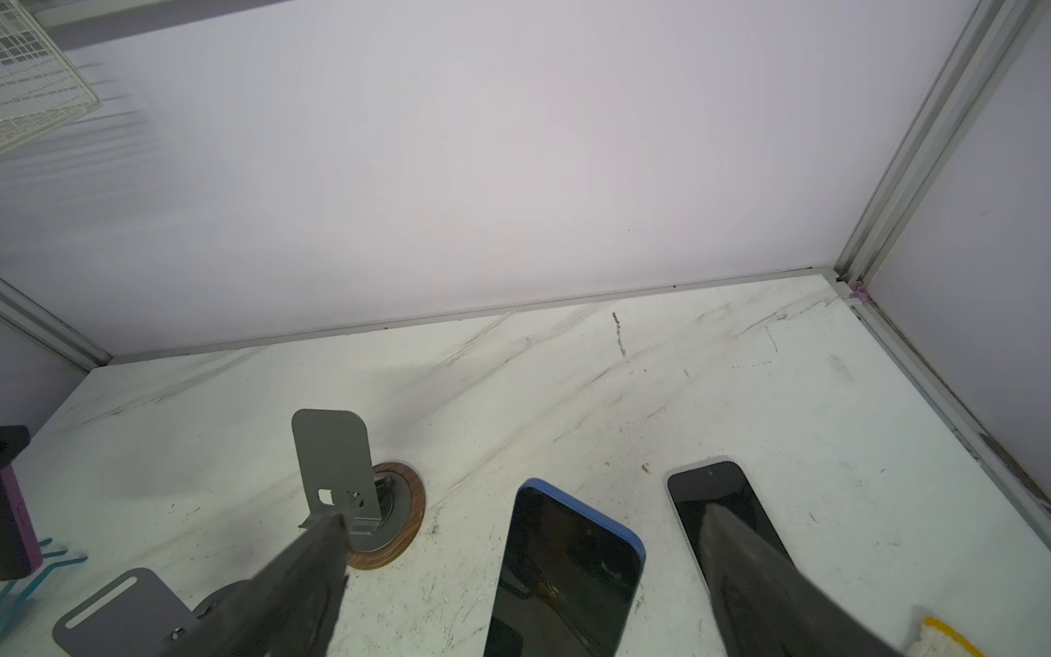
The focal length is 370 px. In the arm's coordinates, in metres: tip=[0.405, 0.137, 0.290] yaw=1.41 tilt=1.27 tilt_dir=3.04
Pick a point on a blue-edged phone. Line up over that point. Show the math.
Blue-edged phone: at (569, 569)
Spot straight below the gripper: (571, 632)
Offset right in the image ≈ 0.003 m
Offset up in the image ≈ 0.022 m
Image right, in the arm's axes = (cos(yaw), sin(yaw)) = (cos(1.41), sin(1.41)) = (0.160, 0.987)
Image up, in the arm's axes = (-sin(yaw), cos(yaw)) = (-0.987, 0.160)
Move = offset right × image right + offset up × image up = 0.003 × (0.160, 0.987) + 0.022 × (-0.987, 0.160) = (-0.021, 0.006) m
Goal = tip + move = (0.405, 0.137) + (-0.021, 0.006) = (0.384, 0.143) m
Distance to move = √((-0.021)² + 0.006²) = 0.022 m
Lined up to begin with (within 0.02 m)? 0.022 ≥ 0.02, so no
